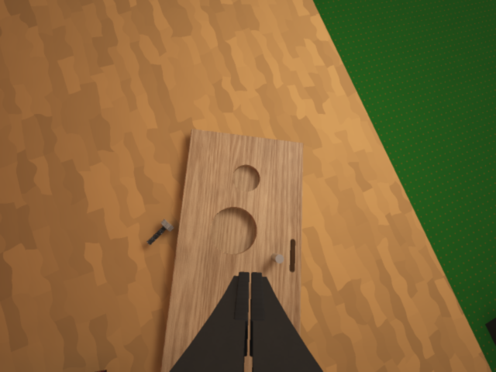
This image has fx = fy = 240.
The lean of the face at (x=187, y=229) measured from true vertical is 90 deg.
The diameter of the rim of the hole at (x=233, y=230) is 4.2cm.
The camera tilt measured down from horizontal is 75 deg.
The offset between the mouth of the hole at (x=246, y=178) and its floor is 0.7cm.
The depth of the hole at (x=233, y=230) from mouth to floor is 0.9cm.
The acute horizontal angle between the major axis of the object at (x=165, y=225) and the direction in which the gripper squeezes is 48 deg.
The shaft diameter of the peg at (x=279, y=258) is 0.7cm.
